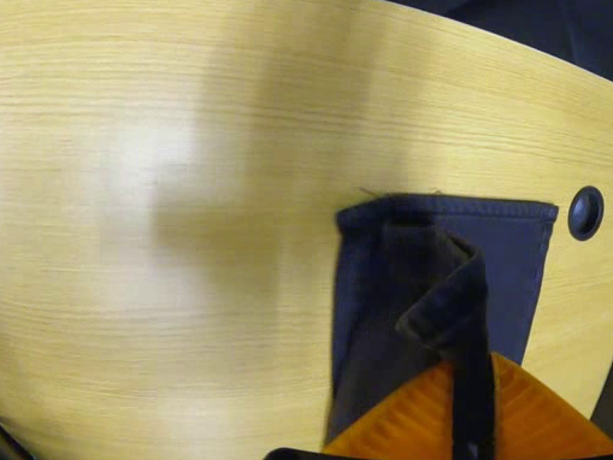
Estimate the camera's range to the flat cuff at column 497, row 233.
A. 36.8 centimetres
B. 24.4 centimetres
B
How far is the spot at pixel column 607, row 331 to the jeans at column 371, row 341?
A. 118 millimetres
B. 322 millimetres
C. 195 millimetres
B
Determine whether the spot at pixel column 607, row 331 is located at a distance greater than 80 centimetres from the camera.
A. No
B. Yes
A
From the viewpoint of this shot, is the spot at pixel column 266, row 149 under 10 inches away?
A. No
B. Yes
B
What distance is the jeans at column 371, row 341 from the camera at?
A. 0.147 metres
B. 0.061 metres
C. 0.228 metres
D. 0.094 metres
C
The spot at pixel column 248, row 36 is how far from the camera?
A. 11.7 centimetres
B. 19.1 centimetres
B
